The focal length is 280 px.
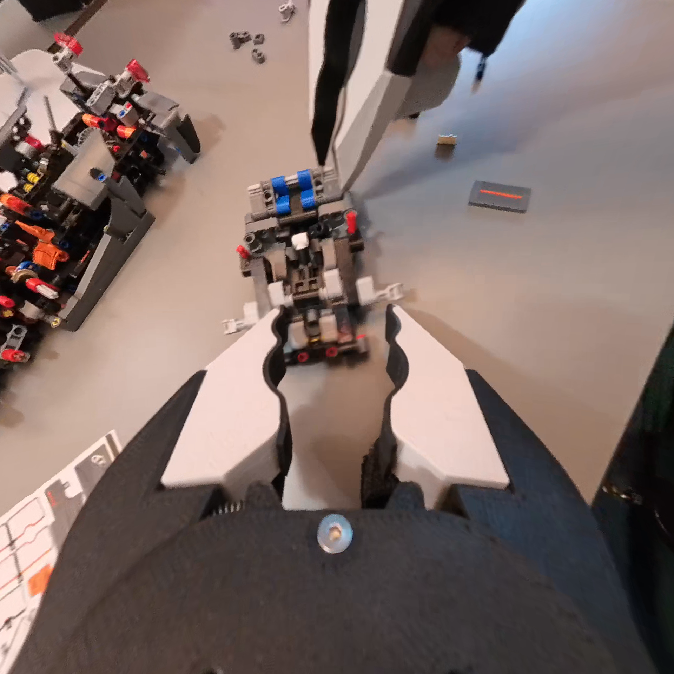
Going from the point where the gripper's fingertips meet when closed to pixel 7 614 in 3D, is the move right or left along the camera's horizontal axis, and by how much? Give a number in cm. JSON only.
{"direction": "left", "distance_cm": 18.2}

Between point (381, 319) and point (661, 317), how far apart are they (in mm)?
140

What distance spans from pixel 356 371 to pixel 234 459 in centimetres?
10.3

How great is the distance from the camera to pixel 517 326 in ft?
0.50

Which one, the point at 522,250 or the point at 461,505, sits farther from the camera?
the point at 522,250

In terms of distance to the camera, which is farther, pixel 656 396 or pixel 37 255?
pixel 37 255

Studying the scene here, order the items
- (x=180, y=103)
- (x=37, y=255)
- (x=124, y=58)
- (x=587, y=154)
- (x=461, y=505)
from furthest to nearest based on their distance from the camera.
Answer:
(x=124, y=58)
(x=180, y=103)
(x=37, y=255)
(x=587, y=154)
(x=461, y=505)

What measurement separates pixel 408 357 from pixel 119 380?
0.626 feet

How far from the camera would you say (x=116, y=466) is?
0.209 ft

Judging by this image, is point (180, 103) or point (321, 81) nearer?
point (321, 81)

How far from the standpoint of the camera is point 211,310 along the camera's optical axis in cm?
18.9

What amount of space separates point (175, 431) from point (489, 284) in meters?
0.17

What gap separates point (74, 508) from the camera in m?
0.17

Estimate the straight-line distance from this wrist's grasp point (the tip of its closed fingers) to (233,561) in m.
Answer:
0.12

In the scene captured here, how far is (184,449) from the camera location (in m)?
0.07

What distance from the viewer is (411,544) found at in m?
0.05

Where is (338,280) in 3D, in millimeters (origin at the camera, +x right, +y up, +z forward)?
(1, 30, 152)

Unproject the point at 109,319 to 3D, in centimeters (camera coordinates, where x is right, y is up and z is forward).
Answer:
(-16.1, 1.2, 20.0)

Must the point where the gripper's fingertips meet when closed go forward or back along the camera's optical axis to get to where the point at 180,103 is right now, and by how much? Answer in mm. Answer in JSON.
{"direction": "forward", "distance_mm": 98}

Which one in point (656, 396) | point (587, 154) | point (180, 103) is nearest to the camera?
point (656, 396)

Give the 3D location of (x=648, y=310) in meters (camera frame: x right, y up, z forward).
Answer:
(0.160, 0.014, 0.145)

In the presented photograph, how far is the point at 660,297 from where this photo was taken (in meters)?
0.14

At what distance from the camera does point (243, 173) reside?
0.22 meters

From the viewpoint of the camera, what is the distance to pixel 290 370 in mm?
168

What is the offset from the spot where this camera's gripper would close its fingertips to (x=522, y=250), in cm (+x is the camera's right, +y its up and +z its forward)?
(10.8, 3.5, 1.3)

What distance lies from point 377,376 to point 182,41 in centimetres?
37.1

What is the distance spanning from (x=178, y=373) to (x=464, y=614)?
18.4cm
